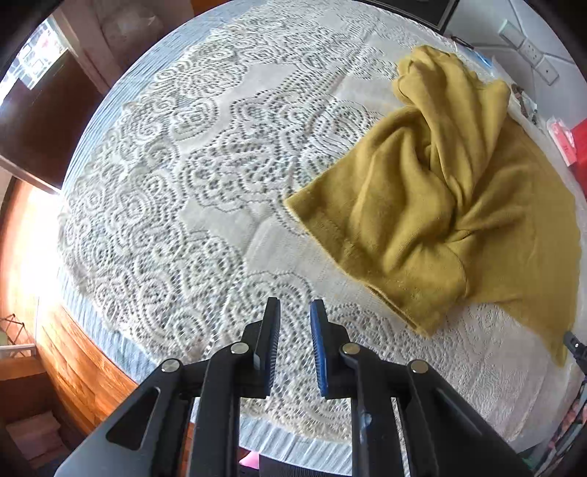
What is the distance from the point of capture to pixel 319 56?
188mm

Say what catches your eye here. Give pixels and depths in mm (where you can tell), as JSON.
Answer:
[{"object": "raised knot", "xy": [440, 165], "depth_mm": 142}, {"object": "lace-covered bed", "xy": [183, 165]}]

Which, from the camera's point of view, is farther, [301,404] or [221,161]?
[221,161]

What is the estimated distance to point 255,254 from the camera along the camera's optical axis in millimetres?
148

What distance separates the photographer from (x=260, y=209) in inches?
6.04

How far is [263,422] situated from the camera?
127 millimetres

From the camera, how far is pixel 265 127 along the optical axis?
0.546 feet

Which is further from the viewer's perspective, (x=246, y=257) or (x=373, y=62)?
(x=373, y=62)

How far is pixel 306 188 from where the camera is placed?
14.7cm

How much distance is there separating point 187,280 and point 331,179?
122mm

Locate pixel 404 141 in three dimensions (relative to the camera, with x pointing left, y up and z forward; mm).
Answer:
(-87, 83, 146)

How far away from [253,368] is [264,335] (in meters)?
0.015

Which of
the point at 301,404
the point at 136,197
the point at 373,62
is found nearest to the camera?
the point at 301,404

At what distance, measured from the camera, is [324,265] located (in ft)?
0.484

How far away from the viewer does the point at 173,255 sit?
0.147m

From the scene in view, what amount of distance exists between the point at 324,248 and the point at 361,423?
110mm

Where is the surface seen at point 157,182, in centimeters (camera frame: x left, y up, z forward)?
(11.1, 5.4, 15.7)

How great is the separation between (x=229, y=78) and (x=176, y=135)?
0.086 meters
